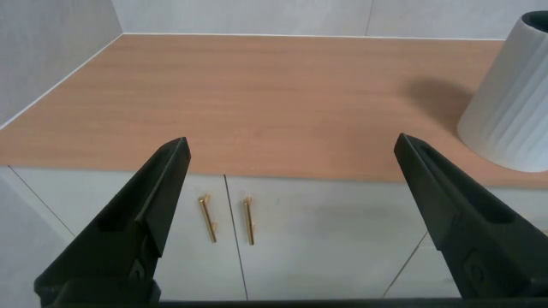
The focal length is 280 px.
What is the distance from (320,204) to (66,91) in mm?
624

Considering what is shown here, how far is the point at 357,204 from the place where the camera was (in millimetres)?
518

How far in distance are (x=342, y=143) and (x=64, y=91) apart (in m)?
0.63

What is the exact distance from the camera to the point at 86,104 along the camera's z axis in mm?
593

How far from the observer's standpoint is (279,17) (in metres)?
0.87

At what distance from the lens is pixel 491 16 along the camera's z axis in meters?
0.84

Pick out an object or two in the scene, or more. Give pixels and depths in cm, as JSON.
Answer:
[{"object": "holder", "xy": [509, 98], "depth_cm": 40.9}]

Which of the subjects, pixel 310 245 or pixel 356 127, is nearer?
pixel 356 127

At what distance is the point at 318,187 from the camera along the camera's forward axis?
0.48 m

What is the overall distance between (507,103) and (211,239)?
1.882 feet

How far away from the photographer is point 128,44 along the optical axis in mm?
845

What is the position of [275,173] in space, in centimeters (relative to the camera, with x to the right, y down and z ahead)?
(0.4, 2.5, 45.0)

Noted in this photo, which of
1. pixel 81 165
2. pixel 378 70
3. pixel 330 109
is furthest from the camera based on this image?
pixel 378 70

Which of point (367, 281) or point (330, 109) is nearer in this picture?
point (330, 109)

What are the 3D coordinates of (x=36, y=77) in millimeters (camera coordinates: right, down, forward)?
(-519, -177, 606)

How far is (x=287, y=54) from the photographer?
795 mm

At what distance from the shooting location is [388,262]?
27.65 inches

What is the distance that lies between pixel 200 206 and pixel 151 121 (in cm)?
19.9
